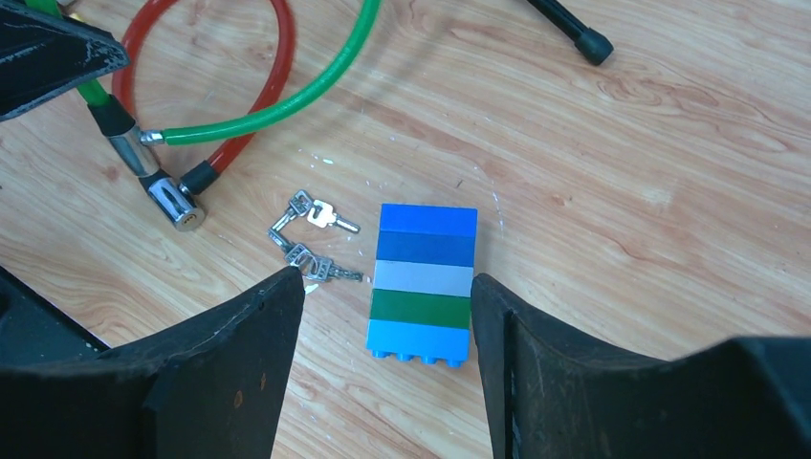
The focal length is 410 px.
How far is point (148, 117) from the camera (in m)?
0.364
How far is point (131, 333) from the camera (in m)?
0.320
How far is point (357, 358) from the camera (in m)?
0.290
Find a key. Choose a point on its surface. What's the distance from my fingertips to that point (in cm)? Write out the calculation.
Where the fingertips would meet: at (384, 277), depth ≈ 14.9 cm
Key: at (322, 215), depth ≈ 31.6 cm
Forward = object depth − fingertip depth = 31.6 − 14.9 = 16.7 cm
Right of the fingertips ≈ -5.4 cm
Down from the fingertips ≈ -2.7 cm
Straight-line distance = √(forward² + right² + down²) = √(16.7² + (-5.4)² + (-2.7)²) = 17.8 cm
